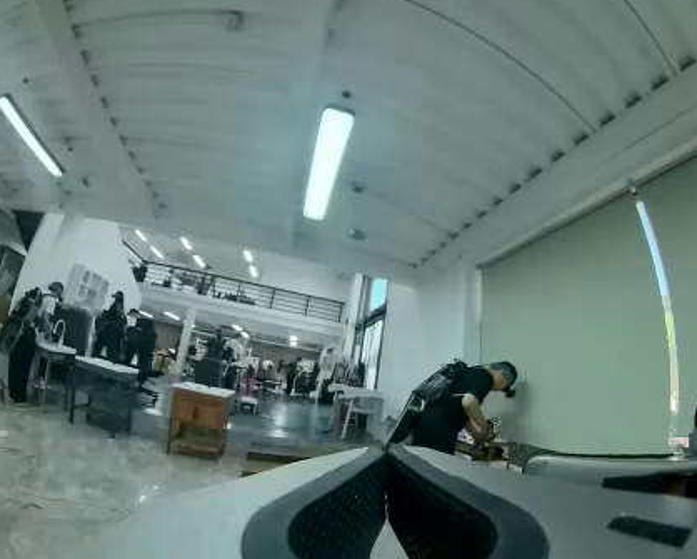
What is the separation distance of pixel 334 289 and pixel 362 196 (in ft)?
10.766

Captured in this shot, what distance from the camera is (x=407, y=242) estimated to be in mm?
3198

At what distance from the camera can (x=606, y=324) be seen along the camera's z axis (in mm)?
1231

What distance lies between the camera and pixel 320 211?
2292 millimetres

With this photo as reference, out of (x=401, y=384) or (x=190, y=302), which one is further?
(x=190, y=302)

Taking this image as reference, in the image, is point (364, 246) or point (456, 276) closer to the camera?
point (456, 276)

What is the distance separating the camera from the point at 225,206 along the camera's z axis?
2.985 metres

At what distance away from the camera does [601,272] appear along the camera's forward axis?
53.20 inches

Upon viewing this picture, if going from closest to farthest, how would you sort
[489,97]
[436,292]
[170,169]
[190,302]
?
[489,97] < [170,169] < [436,292] < [190,302]

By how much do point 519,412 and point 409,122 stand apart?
2527mm

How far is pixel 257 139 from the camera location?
6.661 ft

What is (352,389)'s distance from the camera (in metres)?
3.185

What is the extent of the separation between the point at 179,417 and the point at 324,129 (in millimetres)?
2881

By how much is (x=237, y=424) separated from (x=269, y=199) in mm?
2867

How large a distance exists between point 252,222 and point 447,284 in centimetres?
258.1

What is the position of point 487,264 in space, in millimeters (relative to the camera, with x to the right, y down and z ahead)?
(1553, -208, 2614)

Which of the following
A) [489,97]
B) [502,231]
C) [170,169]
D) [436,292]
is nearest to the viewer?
[489,97]

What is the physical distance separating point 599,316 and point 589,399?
24.23 inches

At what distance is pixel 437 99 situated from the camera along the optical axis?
1.477 meters

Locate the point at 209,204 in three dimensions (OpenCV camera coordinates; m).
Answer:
(-1.710, -0.955, 2.986)

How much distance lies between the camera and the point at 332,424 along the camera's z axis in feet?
12.554

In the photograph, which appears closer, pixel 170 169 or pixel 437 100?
pixel 437 100

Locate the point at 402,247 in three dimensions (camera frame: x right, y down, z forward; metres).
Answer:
(0.712, -0.432, 3.333)
